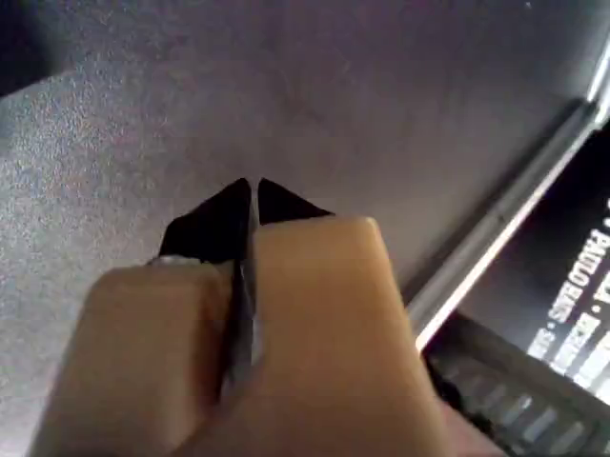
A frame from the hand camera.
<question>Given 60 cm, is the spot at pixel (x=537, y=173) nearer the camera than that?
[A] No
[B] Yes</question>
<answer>B</answer>
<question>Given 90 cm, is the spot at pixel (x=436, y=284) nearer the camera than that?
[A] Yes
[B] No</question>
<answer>A</answer>
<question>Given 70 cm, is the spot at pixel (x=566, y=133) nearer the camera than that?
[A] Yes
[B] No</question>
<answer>A</answer>
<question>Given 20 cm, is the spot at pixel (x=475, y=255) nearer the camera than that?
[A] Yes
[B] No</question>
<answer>B</answer>
